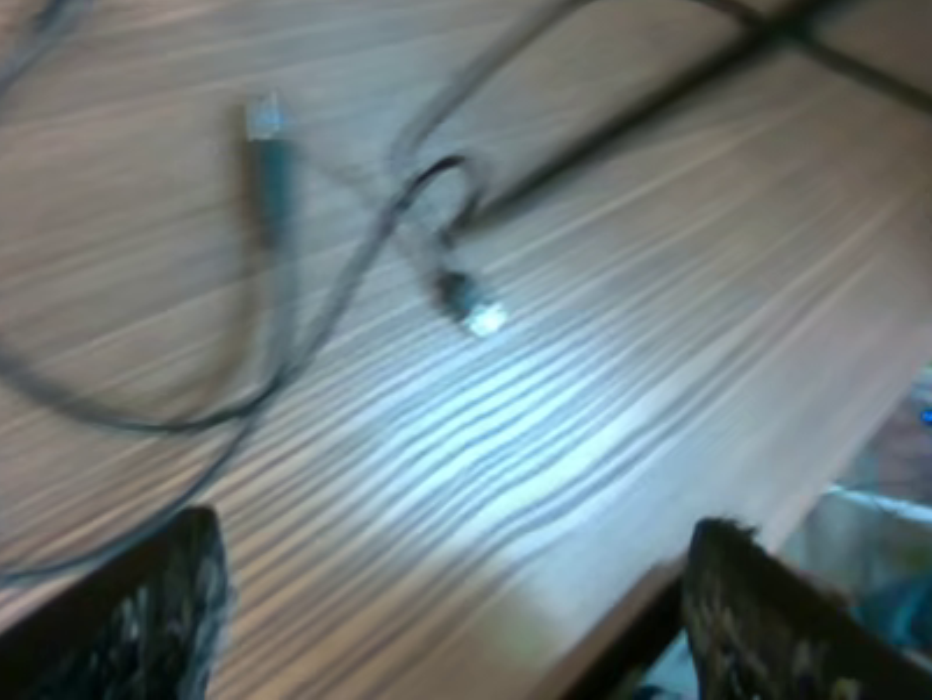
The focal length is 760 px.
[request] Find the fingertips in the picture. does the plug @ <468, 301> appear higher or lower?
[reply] higher
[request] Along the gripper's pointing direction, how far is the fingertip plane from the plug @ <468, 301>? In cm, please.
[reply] 20.7 cm
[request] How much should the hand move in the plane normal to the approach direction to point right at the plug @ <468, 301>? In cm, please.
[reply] right: 0.1 cm, down: 7.2 cm
